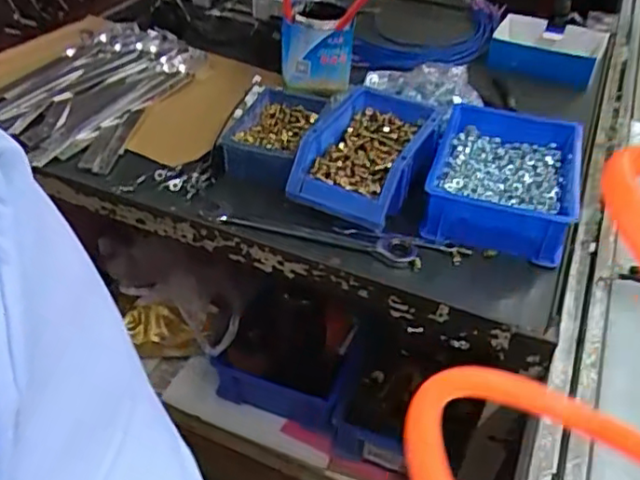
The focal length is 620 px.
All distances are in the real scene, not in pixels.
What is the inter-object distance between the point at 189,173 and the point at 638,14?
2.800ft

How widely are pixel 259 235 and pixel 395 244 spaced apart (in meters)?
0.14

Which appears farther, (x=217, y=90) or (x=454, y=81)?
(x=217, y=90)

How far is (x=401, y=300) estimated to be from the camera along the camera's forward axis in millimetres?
592

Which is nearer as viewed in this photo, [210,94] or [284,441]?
[284,441]

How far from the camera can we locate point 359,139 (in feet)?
2.39

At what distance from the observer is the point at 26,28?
97.07 inches

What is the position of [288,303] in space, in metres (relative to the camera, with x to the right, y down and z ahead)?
(-0.043, 0.085, 0.832)

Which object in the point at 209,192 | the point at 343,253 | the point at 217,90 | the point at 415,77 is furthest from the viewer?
the point at 217,90

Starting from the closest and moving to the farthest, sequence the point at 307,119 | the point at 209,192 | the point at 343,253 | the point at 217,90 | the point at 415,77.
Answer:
the point at 343,253 < the point at 209,192 < the point at 307,119 < the point at 415,77 < the point at 217,90

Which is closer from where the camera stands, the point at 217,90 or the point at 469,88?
the point at 469,88

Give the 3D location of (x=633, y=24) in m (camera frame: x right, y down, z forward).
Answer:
(0.527, -0.362, 1.052)

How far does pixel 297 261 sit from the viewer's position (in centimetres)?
62.1

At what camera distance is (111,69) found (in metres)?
0.94

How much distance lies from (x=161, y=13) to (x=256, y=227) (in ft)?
1.79

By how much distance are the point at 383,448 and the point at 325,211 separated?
1.325 ft

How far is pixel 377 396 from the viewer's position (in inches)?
38.21

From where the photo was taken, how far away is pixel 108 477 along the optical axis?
22.2cm

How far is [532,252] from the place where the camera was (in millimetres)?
620

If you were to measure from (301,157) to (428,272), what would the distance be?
0.19 m

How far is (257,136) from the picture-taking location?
0.75m

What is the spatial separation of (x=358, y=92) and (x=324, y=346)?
34.5 cm

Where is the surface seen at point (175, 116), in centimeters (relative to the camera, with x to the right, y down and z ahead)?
(-27.3, -23.5, 116.4)
